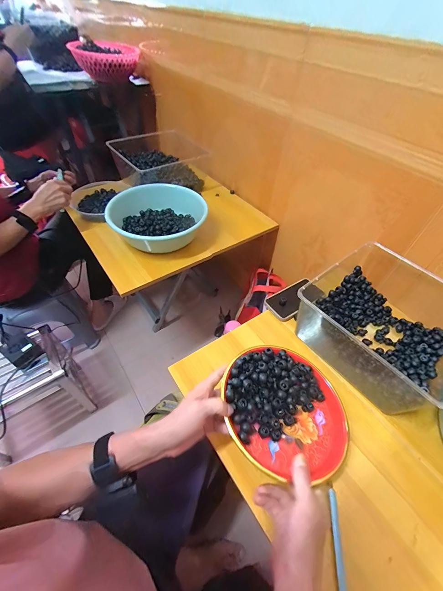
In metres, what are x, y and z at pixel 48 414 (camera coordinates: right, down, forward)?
(-0.565, 0.389, 0.845)

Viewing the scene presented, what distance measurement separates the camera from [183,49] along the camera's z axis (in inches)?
33.84

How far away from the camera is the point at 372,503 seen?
42.7cm

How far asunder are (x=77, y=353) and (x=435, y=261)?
1.15 m

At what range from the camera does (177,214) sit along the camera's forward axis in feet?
2.82

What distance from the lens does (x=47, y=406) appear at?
850 millimetres

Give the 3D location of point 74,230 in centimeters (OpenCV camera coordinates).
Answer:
(-47.1, -20.9, 83.2)

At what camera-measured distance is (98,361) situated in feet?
3.23

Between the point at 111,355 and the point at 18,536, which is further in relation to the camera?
the point at 111,355

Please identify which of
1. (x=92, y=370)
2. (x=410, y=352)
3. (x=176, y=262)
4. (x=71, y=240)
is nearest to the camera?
(x=410, y=352)

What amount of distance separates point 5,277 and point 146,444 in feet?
2.09

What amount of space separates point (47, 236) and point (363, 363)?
95.0 cm

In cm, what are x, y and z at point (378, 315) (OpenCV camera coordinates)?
(39.2, 5.1, 64.6)

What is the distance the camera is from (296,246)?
890 mm

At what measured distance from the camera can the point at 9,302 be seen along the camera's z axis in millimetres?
741

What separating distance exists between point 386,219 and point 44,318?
3.268 feet

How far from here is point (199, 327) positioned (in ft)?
3.87

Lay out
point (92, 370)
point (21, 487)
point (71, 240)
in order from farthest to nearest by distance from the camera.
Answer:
1. point (92, 370)
2. point (71, 240)
3. point (21, 487)

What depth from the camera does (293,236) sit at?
0.89 metres

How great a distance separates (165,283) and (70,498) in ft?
2.94

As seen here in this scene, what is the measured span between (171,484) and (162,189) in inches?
30.72

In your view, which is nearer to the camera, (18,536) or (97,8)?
(18,536)

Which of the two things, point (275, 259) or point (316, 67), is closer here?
point (316, 67)
